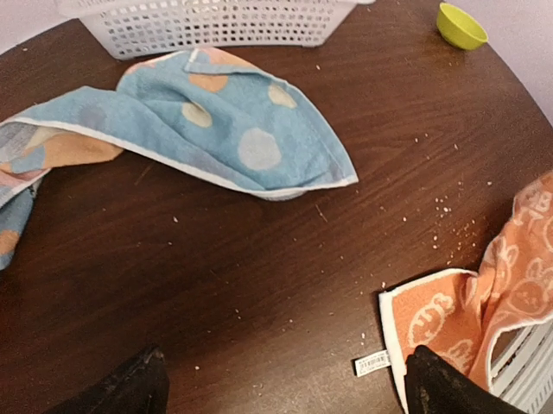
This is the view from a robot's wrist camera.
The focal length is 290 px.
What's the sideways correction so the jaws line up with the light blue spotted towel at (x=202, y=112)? Left 0.082 m.
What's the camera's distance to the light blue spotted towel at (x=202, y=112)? 0.261 m.
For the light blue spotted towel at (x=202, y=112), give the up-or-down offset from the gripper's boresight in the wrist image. Up 0.070 m.
